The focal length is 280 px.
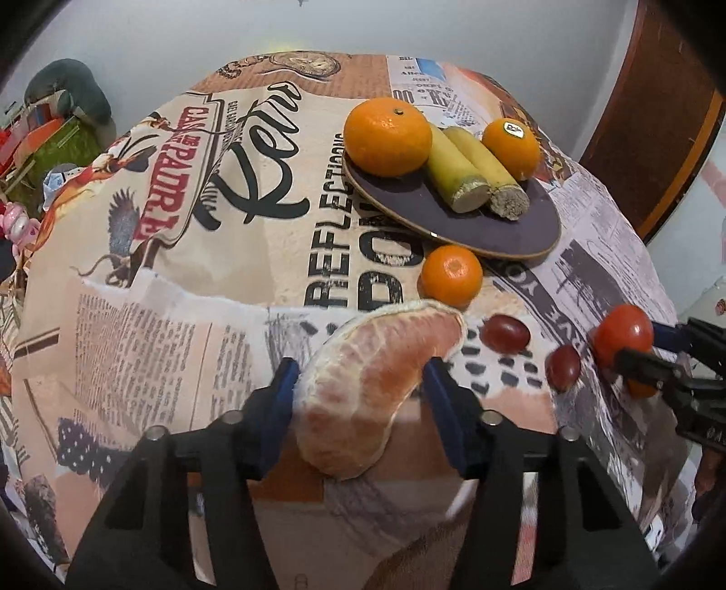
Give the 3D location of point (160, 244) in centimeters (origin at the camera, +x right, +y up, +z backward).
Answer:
(-13.0, 3.1, -14.2)

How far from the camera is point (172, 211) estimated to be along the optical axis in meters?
0.171

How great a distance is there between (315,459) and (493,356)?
0.104 metres

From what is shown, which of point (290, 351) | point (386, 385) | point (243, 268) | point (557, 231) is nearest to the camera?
point (386, 385)

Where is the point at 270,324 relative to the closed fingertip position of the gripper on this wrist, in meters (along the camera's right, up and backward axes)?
(-0.048, 0.018, -0.009)

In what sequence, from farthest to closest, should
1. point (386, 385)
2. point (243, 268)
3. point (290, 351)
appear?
1. point (243, 268)
2. point (290, 351)
3. point (386, 385)

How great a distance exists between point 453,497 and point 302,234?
16.6cm

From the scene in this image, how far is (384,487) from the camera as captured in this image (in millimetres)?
94

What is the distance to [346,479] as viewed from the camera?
95 millimetres

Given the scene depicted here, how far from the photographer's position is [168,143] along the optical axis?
198 mm

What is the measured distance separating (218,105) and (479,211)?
13.83 inches

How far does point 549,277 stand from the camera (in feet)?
0.581

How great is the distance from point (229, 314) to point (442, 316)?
0.110 metres

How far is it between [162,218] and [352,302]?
157mm

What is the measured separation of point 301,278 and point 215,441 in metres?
0.106

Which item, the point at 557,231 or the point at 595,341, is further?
the point at 557,231

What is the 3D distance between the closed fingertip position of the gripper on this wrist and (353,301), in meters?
0.036

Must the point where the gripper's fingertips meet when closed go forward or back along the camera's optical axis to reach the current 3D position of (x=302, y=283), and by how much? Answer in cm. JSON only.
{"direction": "forward", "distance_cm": 2.3}

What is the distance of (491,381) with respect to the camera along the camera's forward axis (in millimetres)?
129

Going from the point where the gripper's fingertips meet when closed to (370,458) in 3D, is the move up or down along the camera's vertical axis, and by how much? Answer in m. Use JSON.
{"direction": "down", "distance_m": 0.032}

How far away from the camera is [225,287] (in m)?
0.147

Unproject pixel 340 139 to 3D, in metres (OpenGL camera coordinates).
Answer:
(-0.024, 0.156, -0.254)

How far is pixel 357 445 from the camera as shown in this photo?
9.8 cm

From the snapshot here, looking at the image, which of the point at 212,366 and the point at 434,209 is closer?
the point at 212,366

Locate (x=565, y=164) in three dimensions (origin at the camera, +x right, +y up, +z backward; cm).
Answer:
(30.0, 19.0, -30.3)

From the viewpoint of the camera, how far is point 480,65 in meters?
0.991

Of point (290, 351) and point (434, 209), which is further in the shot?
point (434, 209)
